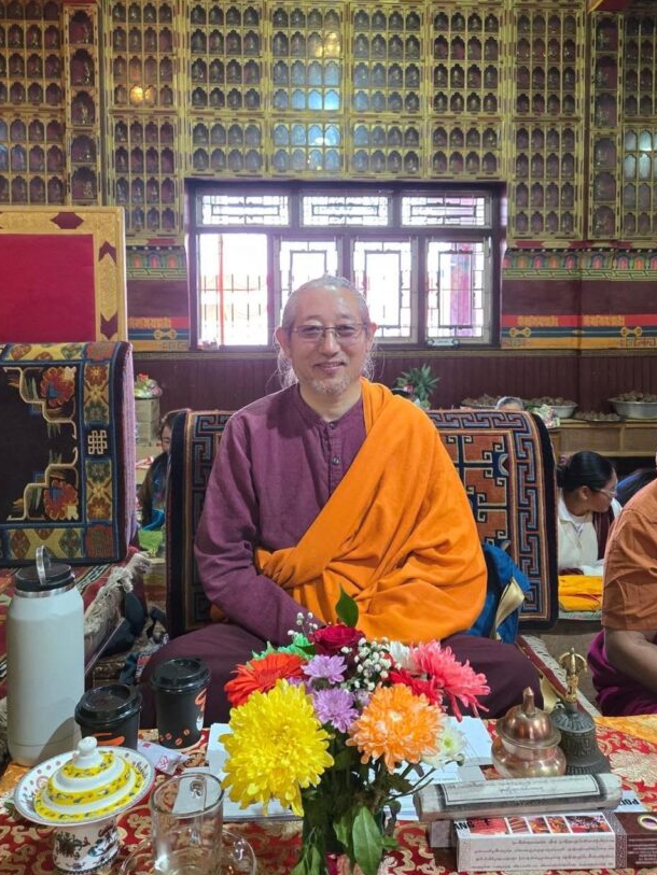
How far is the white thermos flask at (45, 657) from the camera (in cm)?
116.5
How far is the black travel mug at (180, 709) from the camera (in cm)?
116.9
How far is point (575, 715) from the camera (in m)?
1.019
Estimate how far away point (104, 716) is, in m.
1.093
